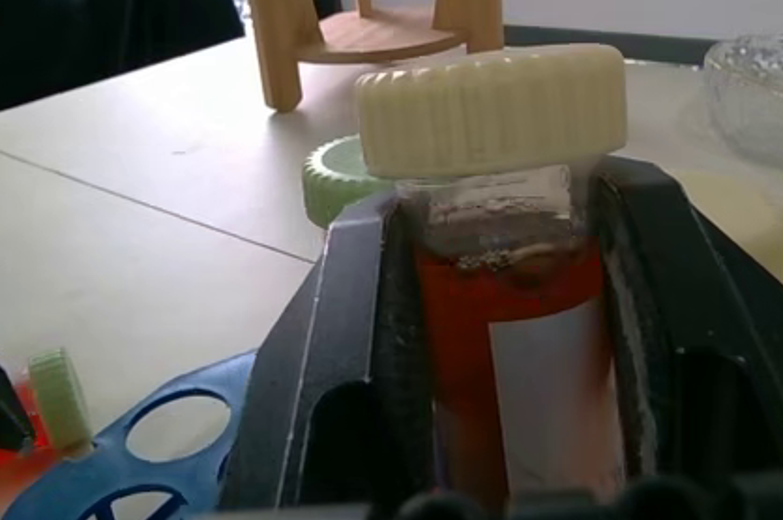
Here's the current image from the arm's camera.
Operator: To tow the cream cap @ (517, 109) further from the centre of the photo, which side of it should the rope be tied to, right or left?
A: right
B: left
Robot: A
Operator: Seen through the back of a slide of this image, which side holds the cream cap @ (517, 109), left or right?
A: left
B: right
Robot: A
